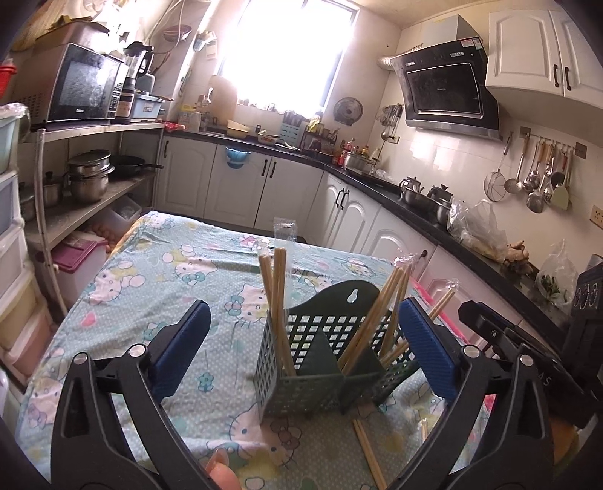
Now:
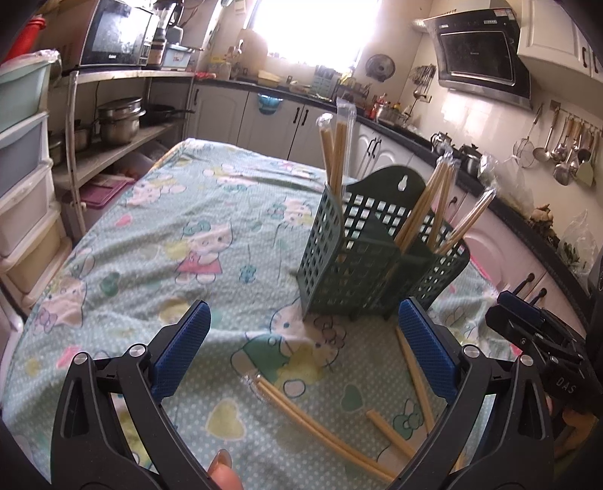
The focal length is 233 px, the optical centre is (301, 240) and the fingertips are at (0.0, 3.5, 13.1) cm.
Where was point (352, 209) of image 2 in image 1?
[299, 327]
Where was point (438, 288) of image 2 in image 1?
[394, 383]
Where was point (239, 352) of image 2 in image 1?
[202, 458]
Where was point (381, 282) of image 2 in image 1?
[331, 394]
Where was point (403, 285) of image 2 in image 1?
[355, 391]
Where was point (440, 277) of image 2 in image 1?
[395, 377]
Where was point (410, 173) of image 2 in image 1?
[360, 285]
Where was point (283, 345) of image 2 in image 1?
[241, 452]
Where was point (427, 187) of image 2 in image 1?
[381, 293]
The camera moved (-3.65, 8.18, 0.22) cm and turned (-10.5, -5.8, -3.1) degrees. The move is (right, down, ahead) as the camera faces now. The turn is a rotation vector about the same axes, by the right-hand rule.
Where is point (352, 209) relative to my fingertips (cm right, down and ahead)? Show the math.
Same point in image 1: (299, 327)
Lens distortion: small
With the camera's turn undone = (299, 327) rotated by (10.5, 5.8, 3.1) degrees = (319, 282)
Disparity in y = 282 - 209 = 73 px
Pixels from centre = 282 - 240 = 42 px
Depth = (focal length * move down - pixels from centre * move ahead) / disparity = (233 * 8.18 - 42 * 0.22) / 73 = (1905.94 - 9.24) / 73 = 1896.7 / 73 = 26.0 cm
Right of the camera ≈ 5.9 cm
Down from the camera ≈ -3.6 cm
From the fingertips = (right, down, depth) - fingertips = (5.9, -3.6, 26.0) - (0.0, 3.5, 13.1) = (5.9, -7.1, 12.9) cm
If I closed now, would that point be between the fingertips? no
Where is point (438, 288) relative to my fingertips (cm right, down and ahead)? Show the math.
Same point in image 1: (394, 383)
Lens distortion: too large to triangulate
Depth ≈ 24.6 cm
Right of the camera ≈ 16.8 cm
Down from the camera ≈ 5.9 cm
From the fingertips = (right, down, depth) - fingertips = (16.8, 5.9, 24.6) - (0.0, 3.5, 13.1) = (16.8, 2.4, 11.5) cm
If I closed now, would that point be between the fingertips? no
